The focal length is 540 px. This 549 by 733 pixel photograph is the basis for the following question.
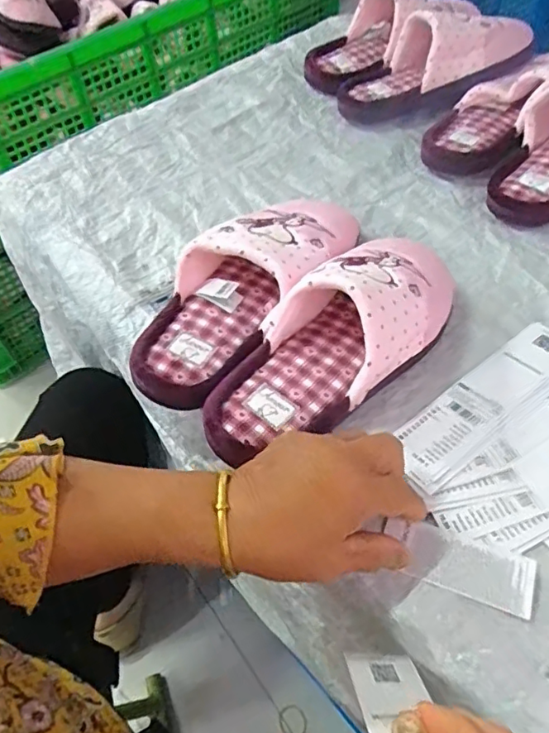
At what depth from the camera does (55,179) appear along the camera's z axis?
608mm

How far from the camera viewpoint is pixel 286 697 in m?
0.773

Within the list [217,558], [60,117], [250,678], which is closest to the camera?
[217,558]

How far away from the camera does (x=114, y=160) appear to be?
62.9 cm

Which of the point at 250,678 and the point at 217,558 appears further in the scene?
the point at 250,678

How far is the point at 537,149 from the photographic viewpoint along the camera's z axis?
581 millimetres

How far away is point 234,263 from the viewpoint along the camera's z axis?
0.492 m

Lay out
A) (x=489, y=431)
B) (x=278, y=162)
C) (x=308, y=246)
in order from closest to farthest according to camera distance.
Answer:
(x=489, y=431)
(x=308, y=246)
(x=278, y=162)

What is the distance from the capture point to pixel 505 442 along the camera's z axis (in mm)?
398

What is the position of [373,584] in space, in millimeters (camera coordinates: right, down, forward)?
(64, 142, 356)

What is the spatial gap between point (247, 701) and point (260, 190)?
0.677m

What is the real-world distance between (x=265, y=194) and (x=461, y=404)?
321mm

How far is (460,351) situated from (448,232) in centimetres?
15.2

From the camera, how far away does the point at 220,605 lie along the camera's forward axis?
0.836 metres

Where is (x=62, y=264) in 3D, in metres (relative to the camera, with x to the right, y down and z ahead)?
(-0.207, -0.100, 0.530)

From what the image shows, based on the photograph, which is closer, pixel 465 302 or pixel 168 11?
pixel 465 302

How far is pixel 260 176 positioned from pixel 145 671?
2.275 feet

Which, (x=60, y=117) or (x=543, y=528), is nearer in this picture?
(x=543, y=528)

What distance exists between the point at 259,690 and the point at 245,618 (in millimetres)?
96

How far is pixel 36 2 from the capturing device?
1.119m

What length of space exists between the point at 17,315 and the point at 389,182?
732 mm

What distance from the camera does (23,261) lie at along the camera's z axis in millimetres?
583

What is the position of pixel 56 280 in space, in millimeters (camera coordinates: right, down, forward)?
(-225, -89, 562)
